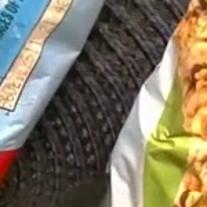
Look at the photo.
Where along the depth axis is the point at (49, 59), counting from the camera (cm)? Reply in plain English. The point at (49, 59) is at a depth of 9.4 cm.
Where along the depth axis is the point at (173, 190), counting from the camera (cm)? Reply in plain English. The point at (173, 190) is at a depth of 9.2 cm.
Where along the depth axis is the point at (203, 185), counting from the camera (cm)? Reply in plain English. The point at (203, 185) is at a depth of 9.0 cm.
Where along the depth axis is the point at (120, 57), counting from the camera (cm)? Reply in plain English. The point at (120, 57) is at a depth of 10.9 cm.
Where along the depth axis is the point at (37, 137), counting from the camera (cm)? Reply in plain English. The point at (37, 137) is at a depth of 11.9 cm.
